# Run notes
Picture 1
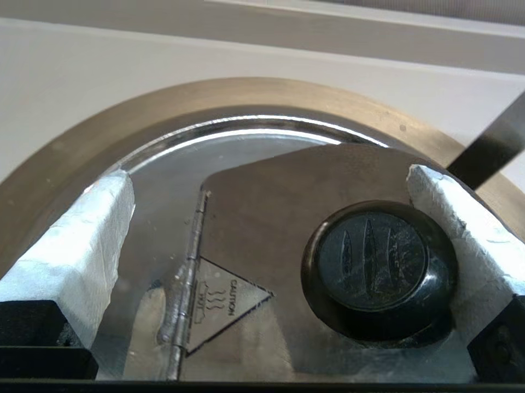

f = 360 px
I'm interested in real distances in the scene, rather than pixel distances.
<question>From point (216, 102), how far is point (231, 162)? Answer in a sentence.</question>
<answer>The distance separating point (216, 102) and point (231, 162) is roughly 4.3 cm.</answer>
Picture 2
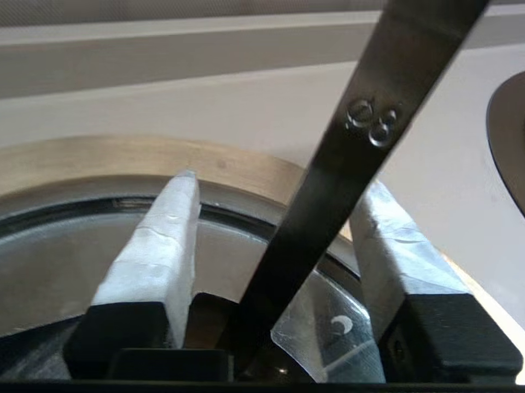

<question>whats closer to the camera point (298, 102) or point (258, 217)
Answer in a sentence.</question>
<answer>Of point (298, 102) and point (258, 217), the shallower in depth is point (258, 217).</answer>
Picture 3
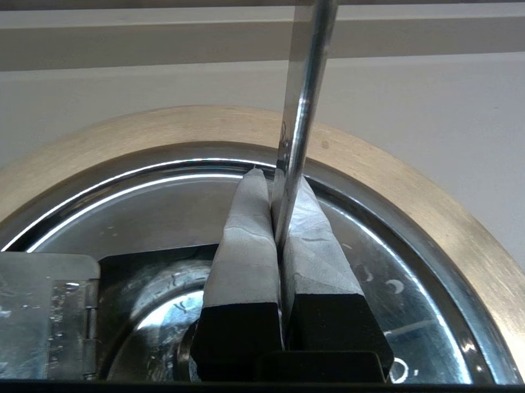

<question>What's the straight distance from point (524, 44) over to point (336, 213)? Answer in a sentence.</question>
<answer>The vector from point (524, 44) to point (336, 213) has a length of 22.9 cm.</answer>
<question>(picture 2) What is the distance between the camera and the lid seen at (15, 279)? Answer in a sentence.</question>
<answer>Seen from the camera, the lid seen at (15, 279) lies at a depth of 13.2 cm.</answer>
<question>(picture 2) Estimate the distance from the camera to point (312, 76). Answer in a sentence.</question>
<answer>Point (312, 76) sits 25.9 cm from the camera.</answer>
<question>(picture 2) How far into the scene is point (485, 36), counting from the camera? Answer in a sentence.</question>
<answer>The camera sees point (485, 36) at a depth of 33.7 cm.</answer>
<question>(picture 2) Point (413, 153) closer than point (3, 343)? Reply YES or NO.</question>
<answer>NO</answer>
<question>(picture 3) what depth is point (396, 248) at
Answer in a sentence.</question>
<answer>The camera is separated from point (396, 248) by 19.4 cm.</answer>
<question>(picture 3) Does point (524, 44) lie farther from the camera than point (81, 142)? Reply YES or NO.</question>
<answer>YES</answer>
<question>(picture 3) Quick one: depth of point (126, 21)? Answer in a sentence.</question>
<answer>The estimated depth of point (126, 21) from the camera is 21.5 cm.</answer>
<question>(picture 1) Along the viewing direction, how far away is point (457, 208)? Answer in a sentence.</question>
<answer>Point (457, 208) is at a depth of 9.7 cm.</answer>
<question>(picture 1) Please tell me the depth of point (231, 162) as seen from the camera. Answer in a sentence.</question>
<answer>The range from the camera to point (231, 162) is 20.4 cm.</answer>
